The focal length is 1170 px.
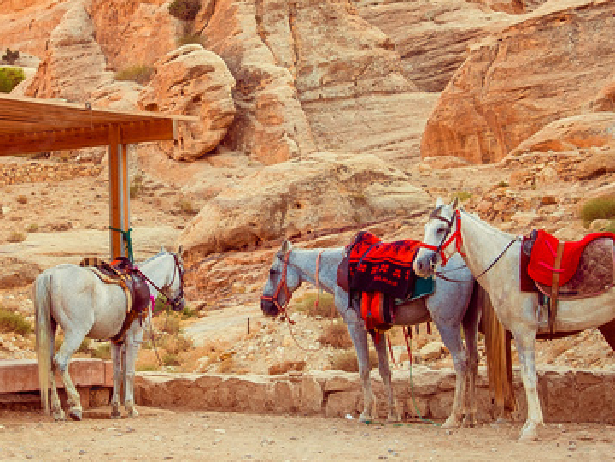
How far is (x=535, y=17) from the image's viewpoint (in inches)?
1310

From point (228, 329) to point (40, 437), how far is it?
7.48 meters

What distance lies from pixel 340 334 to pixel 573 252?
6.50 meters

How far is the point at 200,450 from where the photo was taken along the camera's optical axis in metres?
10.0

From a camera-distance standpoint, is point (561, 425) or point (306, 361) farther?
point (306, 361)

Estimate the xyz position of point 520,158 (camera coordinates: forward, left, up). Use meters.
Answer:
(27.40, -4.80, 1.68)

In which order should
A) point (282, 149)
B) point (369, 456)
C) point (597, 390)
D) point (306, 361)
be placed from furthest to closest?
point (282, 149)
point (306, 361)
point (597, 390)
point (369, 456)

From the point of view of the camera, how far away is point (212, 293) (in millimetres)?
22065

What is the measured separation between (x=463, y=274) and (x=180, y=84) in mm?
25890

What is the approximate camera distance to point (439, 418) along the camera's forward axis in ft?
39.9

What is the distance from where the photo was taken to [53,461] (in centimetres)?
943

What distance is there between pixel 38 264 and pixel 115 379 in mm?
13695

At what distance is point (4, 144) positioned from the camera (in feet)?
49.7

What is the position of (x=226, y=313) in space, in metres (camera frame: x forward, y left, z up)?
(19.51, 1.36, -1.36)

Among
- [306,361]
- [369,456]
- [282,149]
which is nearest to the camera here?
[369,456]

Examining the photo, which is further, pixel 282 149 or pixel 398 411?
pixel 282 149

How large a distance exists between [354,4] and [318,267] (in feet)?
105

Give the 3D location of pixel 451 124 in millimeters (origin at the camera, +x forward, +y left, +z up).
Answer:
(33638, -4023, 3039)

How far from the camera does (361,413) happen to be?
39.5 feet

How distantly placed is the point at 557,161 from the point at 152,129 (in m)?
12.8

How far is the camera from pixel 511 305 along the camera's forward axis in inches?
418

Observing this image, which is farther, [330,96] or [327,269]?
[330,96]

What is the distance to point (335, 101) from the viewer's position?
38.6 m
